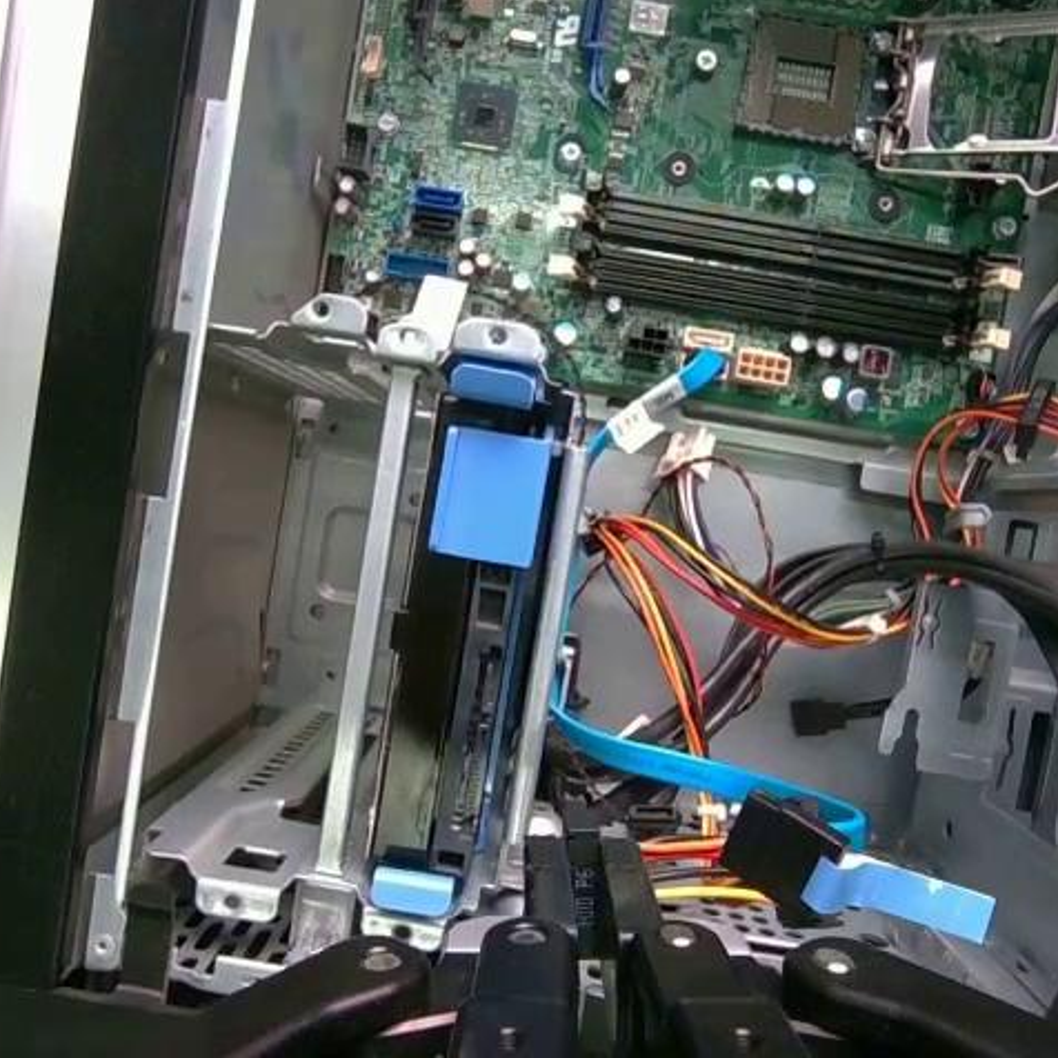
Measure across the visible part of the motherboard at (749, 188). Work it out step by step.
Real span ≈ 24.4 cm
Endpoints: (347, 144), (1023, 219)
Span in the image = √((1023 - 347)² + (219 - 144)²) = 680 px
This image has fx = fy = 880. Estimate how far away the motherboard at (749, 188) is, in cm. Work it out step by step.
Distance = focal length × real span / span in the image = 880 × 24.4 / 680 = 31.6 cm
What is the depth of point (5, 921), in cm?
16.8
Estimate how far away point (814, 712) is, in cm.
33.7
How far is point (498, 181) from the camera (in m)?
0.316
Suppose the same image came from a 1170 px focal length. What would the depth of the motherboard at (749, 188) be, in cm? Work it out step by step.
Distance = focal length × real span / span in the image = 1170 × 24.4 / 680 = 42.0 cm
